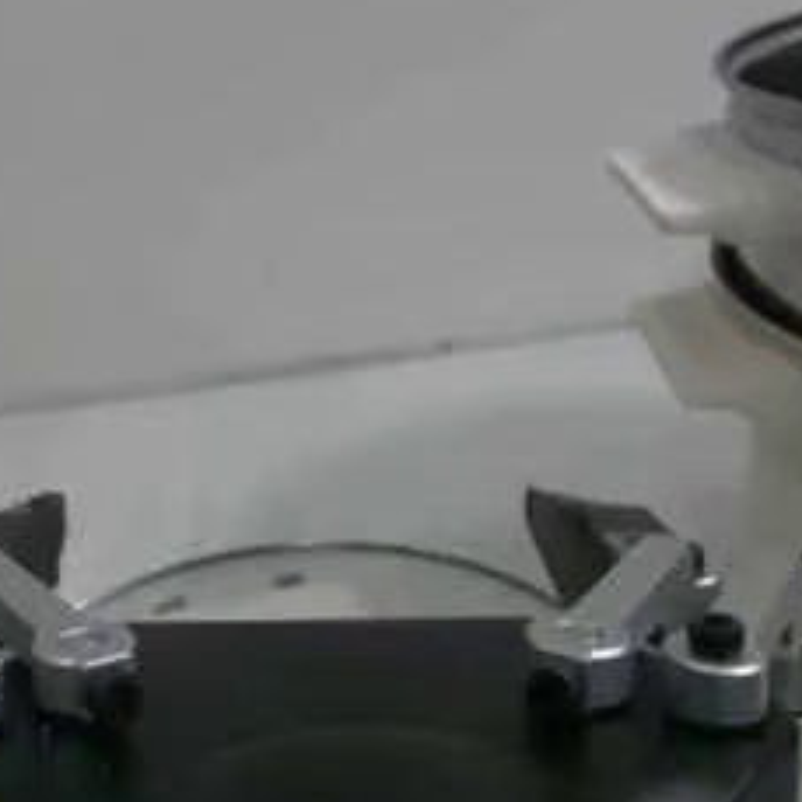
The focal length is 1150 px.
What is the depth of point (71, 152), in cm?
72.3
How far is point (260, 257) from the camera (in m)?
0.738
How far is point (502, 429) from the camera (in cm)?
64.0
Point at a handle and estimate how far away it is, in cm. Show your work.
Pixel: (723, 194)
Edges: (632, 195), (799, 173)
Span in the image = √((799 - 632)² + (195 - 173)²) = 168 px
Real span ≈ 4.9 cm
Depth = focal length × real span / span in the image = 1150 × 4.9 / 168 = 33.5 cm
